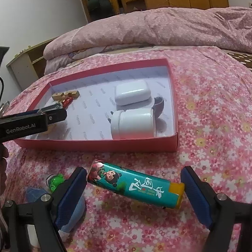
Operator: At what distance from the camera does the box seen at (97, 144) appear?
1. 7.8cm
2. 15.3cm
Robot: 2
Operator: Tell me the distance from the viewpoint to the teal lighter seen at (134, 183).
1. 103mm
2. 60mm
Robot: 1
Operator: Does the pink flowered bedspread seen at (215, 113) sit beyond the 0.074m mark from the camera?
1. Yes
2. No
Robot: 1
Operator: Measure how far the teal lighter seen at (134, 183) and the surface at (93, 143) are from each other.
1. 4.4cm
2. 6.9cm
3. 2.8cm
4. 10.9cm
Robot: 2
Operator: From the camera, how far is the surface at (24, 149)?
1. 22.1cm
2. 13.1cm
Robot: 1
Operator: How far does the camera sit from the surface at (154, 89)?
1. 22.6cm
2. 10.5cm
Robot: 1
